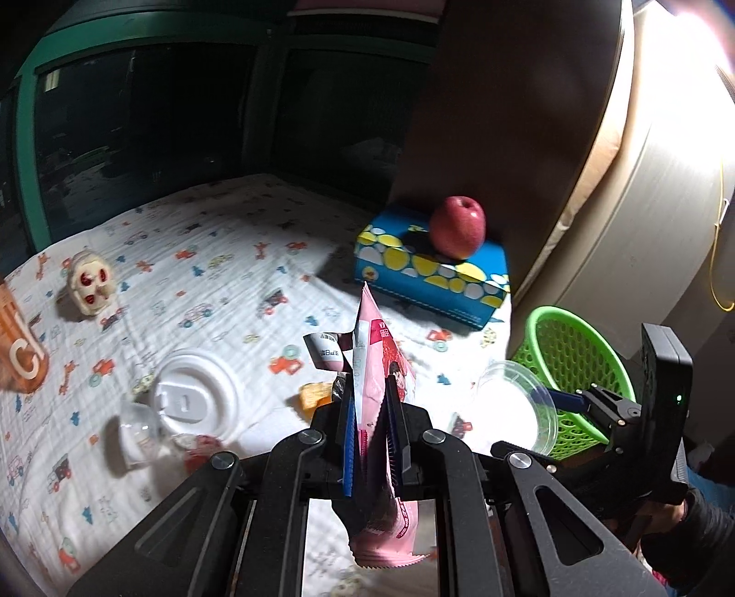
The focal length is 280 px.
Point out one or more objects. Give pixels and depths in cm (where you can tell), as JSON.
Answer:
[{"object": "skull toy", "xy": [89, 282]}, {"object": "white foam lid", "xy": [193, 399], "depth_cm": 20.5}, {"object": "pink snack wrapper", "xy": [381, 367], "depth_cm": 12.2}, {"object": "clear cup", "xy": [133, 436]}, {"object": "orange bottle", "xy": [18, 353]}]

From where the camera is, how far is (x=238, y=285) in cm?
38.3

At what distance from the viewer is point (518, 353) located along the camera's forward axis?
40.1 centimetres

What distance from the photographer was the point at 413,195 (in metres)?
0.495

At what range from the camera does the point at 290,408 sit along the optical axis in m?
0.274

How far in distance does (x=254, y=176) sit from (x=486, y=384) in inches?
29.15

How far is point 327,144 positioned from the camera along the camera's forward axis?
2.095 feet

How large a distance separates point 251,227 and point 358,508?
531 millimetres

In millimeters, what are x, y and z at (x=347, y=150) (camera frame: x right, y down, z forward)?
(-49, -408, 628)

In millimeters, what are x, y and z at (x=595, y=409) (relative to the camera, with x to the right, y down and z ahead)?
(200, 85, 177)

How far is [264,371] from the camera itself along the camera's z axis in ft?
0.973

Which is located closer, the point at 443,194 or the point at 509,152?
the point at 509,152

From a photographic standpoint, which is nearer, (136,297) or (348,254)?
(136,297)

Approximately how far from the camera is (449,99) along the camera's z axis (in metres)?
0.362

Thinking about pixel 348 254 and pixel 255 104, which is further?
pixel 255 104

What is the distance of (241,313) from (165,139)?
48.0cm

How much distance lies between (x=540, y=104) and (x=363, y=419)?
509 millimetres

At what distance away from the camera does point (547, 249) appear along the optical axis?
0.697 m
